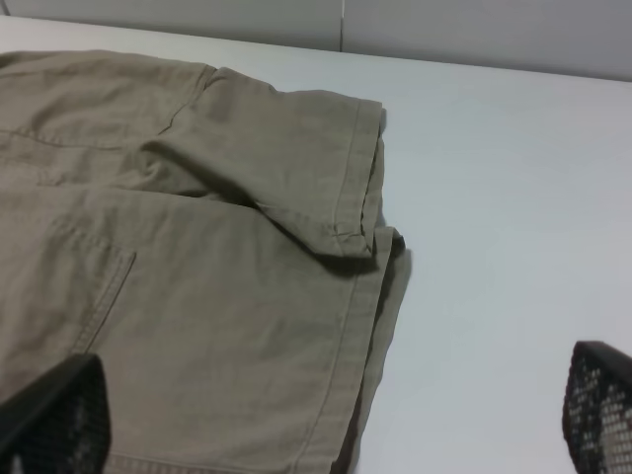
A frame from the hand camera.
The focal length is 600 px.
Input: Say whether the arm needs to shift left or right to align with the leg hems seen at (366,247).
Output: right
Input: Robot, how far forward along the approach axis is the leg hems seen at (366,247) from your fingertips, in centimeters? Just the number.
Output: 30.2
